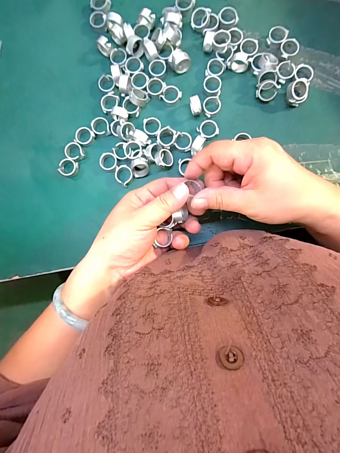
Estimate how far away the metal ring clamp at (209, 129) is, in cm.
28.6
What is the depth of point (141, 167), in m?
0.28
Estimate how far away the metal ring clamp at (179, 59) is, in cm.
28.9
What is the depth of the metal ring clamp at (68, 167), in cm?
29.7
